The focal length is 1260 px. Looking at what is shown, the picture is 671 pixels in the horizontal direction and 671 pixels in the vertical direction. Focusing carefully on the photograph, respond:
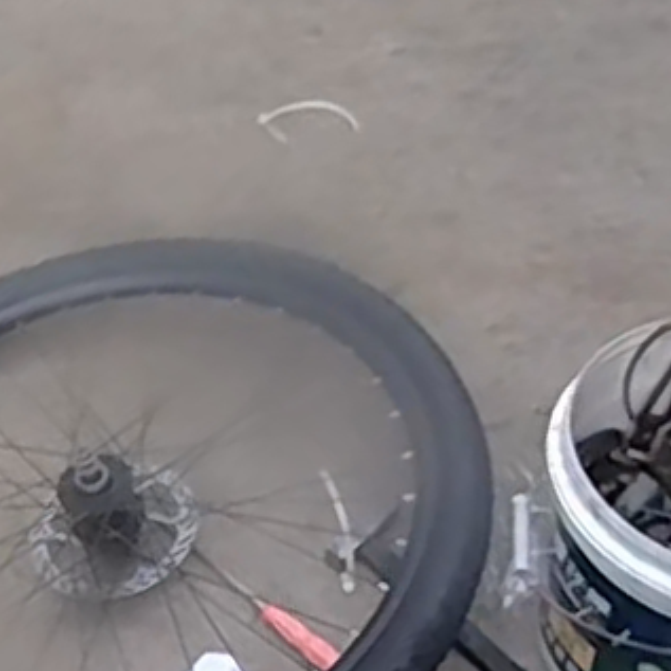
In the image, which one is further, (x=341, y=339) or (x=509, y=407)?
(x=509, y=407)

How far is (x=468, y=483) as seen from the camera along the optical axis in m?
1.04

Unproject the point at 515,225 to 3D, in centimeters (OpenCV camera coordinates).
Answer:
(20.5, -12.4, 150.9)

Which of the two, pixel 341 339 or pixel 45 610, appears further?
pixel 341 339

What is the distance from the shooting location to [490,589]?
112.1 cm

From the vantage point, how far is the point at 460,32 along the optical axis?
5.950 feet

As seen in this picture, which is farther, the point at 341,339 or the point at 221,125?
the point at 221,125

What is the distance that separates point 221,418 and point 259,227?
0.38 metres

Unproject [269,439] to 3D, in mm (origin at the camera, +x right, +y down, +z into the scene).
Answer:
(-63, 99, 1200)

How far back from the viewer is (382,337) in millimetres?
1163

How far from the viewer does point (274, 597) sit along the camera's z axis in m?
1.15

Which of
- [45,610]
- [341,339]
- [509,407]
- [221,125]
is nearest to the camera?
[45,610]

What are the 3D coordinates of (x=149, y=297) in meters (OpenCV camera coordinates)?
(-0.187, -0.038, 1.268)

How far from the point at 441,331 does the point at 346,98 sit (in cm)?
44.7

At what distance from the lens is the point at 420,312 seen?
141.2 centimetres

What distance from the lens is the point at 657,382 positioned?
105.0 centimetres

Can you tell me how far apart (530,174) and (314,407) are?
532 millimetres

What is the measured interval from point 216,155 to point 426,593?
796 millimetres

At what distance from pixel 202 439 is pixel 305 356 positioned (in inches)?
5.00

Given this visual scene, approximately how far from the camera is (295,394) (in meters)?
1.20

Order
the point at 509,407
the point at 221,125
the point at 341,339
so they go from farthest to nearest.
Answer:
the point at 221,125 > the point at 509,407 > the point at 341,339

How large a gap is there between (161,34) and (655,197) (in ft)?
2.25

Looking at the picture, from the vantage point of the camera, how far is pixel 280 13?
1.82 meters
